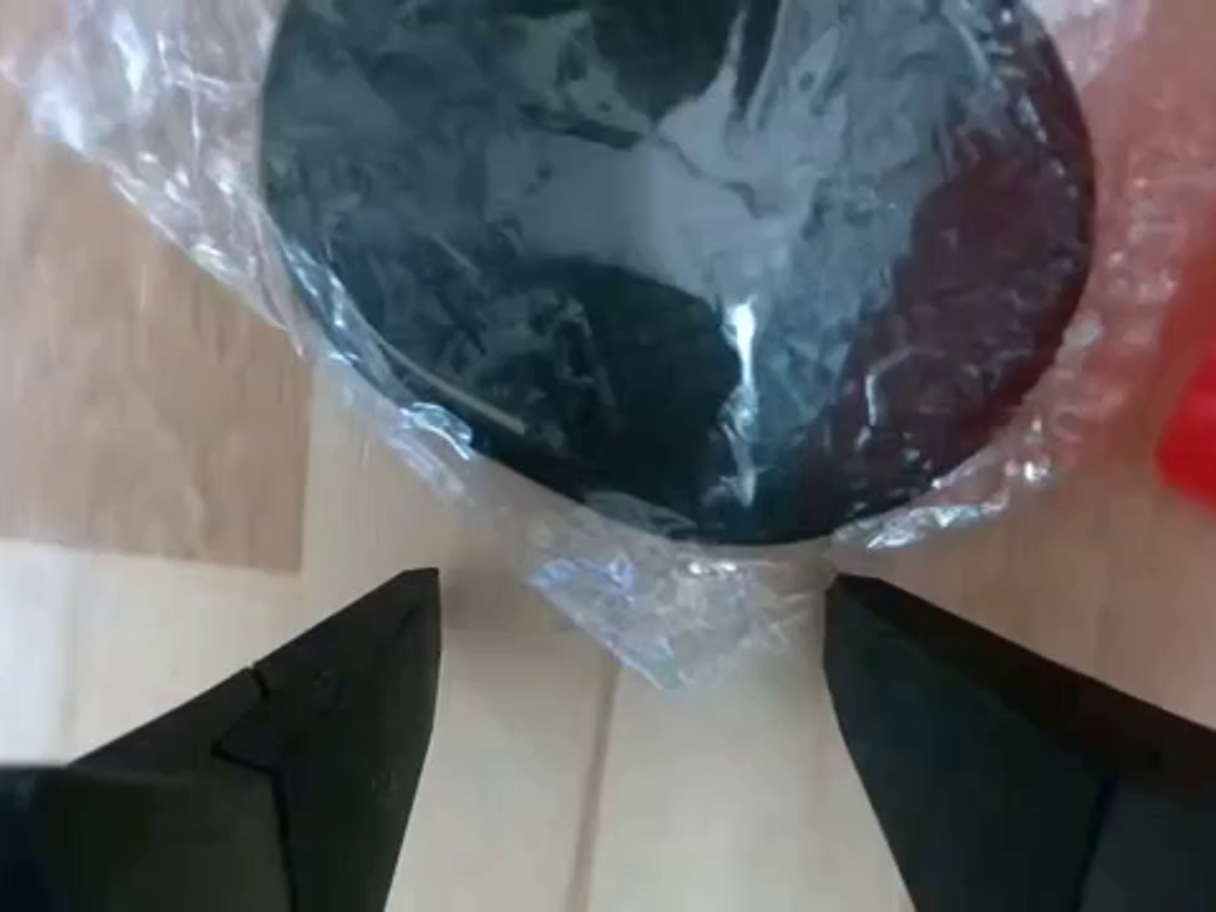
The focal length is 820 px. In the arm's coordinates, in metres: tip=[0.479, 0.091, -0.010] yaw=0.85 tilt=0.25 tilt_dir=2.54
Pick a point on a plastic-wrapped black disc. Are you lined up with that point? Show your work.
Plastic-wrapped black disc: pixel (677, 244)
Going straight down, the gripper lands at: (635, 601)
Gap right in the image ≈ 0.004 m
Gap up in the image ≈ 0.045 m
Image right, in the arm's axes = (cos(yaw), sin(yaw)) = (cos(0.85), sin(0.85)) = (0.660, 0.751)
Image up, in the arm's axes = (-sin(yaw), cos(yaw)) = (-0.751, 0.660)
Move = gap right * image right + gap up * image up = 0.004 * (0.660, 0.751) + 0.045 * (-0.751, 0.660) = (-0.031, 0.033) m
Goal = tip + move = (0.479, 0.091) + (-0.031, 0.033) = (0.448, 0.124) m
Distance to move = sqrt((-0.031)^2 + 0.033^2) = 0.045 m
Lined up (within 0.02 m)? 0.045 >= 0.02, so no
